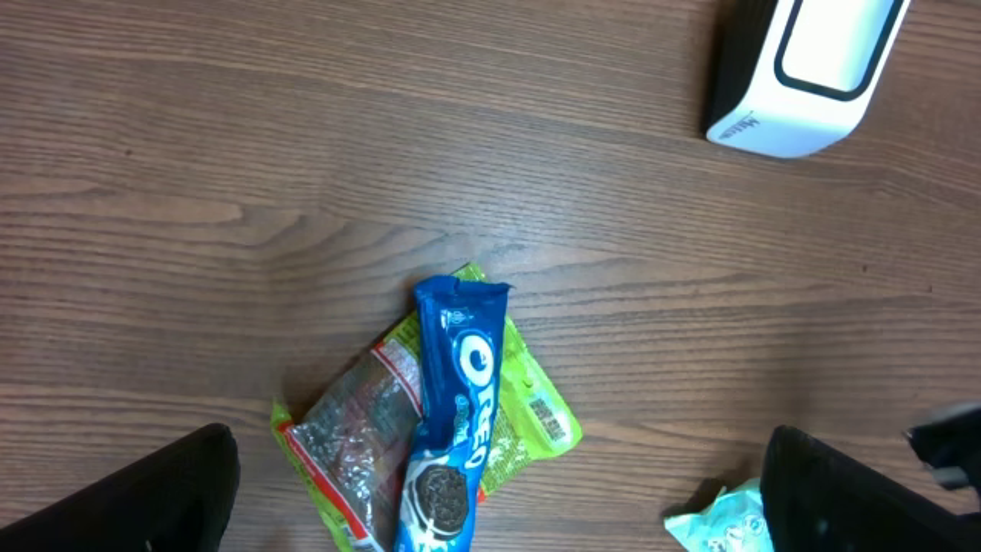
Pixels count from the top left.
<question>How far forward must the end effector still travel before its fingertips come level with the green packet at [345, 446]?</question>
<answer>approximately 148 mm</answer>
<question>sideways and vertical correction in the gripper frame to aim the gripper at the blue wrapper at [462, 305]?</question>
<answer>18 mm to the left and 69 mm down</answer>
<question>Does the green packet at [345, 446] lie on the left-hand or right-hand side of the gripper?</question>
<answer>left</answer>
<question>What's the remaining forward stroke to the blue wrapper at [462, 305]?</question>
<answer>approximately 180 mm</answer>
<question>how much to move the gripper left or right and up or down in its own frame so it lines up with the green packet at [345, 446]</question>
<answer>87 mm to the left and 146 mm down</answer>
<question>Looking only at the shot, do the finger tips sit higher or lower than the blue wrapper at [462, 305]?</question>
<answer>lower</answer>
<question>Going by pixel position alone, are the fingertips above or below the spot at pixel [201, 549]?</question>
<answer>above</answer>
